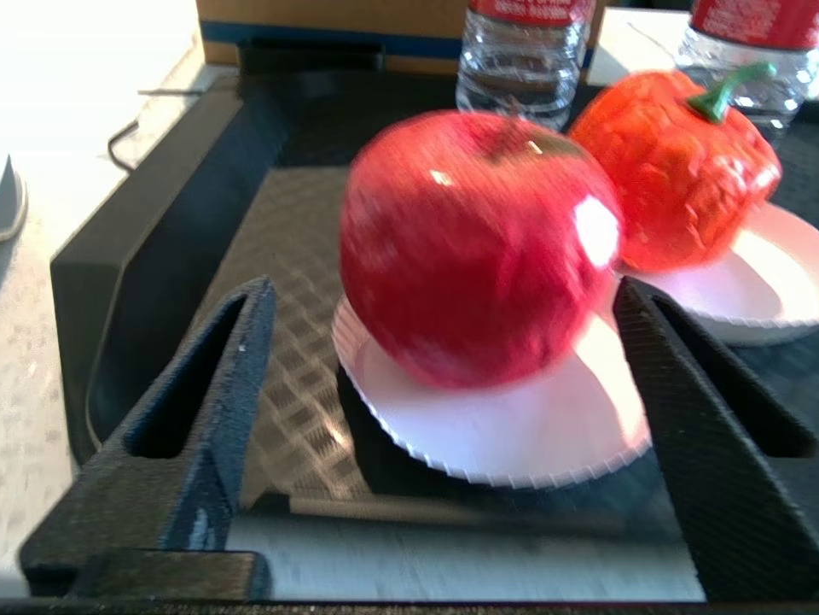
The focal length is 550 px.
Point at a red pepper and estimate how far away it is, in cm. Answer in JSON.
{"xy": [672, 170], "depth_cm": 18.4}
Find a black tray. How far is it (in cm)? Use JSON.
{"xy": [136, 255], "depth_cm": 17.7}
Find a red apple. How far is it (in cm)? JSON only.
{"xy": [480, 248], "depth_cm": 12.5}
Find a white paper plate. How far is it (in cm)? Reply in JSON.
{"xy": [501, 436], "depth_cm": 15.3}
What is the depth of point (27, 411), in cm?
16.6
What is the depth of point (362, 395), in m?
0.15
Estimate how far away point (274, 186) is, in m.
0.27
